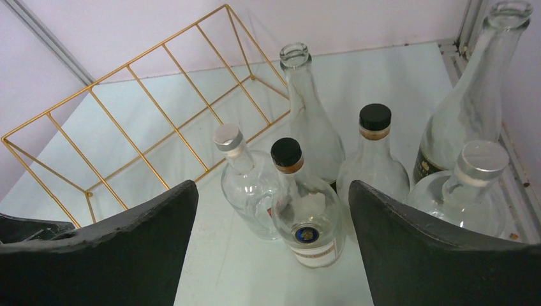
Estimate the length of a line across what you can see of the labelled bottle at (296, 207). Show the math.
True size ≈ 7.9 cm
Edge pixels: (274, 223), (328, 186)
Size in pixels = √((328 − 274)² + (223 − 186)²) = 65 px
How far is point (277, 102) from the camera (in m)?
0.685
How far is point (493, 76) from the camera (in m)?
0.259
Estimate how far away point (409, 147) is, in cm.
51.8
